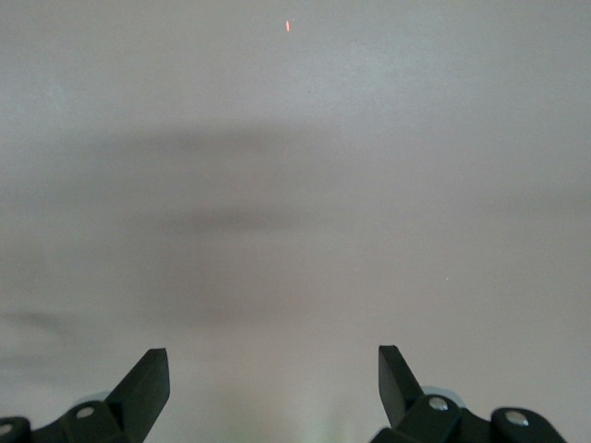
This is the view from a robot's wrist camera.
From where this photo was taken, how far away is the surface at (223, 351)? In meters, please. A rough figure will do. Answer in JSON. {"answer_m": 0.57}
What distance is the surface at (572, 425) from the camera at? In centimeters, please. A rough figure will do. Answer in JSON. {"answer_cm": 61}
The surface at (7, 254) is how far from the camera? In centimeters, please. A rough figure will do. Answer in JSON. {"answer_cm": 51}
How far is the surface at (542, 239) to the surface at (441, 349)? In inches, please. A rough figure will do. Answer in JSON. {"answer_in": 9}
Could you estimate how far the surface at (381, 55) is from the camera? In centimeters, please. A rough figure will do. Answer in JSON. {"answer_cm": 44}
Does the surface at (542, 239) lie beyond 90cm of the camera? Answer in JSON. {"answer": false}
